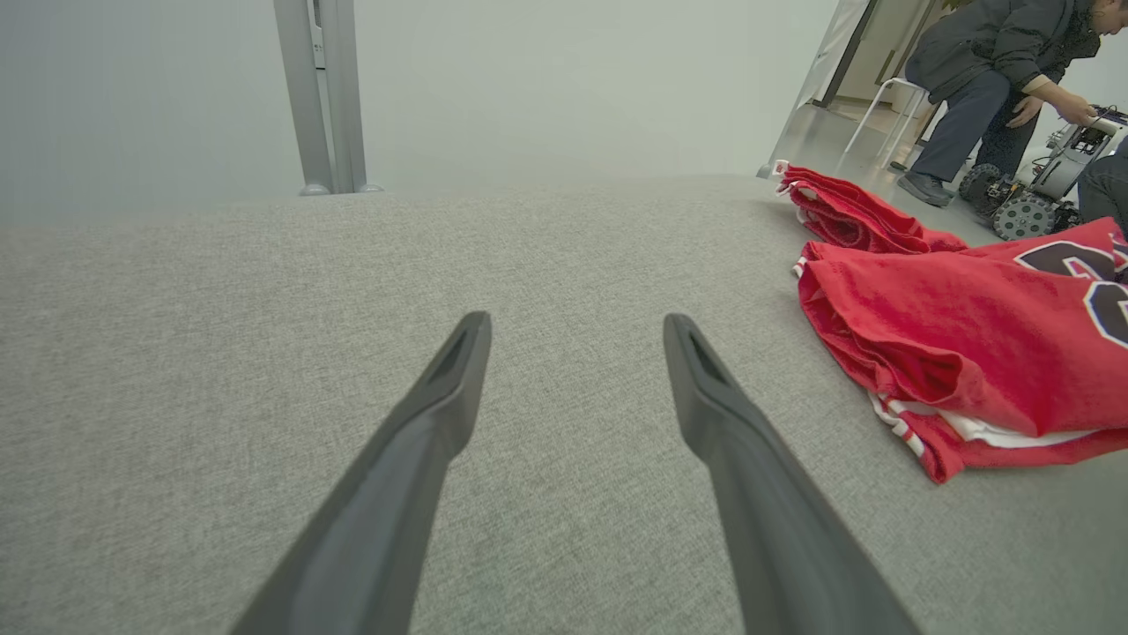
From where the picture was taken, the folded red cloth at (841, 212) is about 0.369 meters away.
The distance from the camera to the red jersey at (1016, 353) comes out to 0.218 meters.
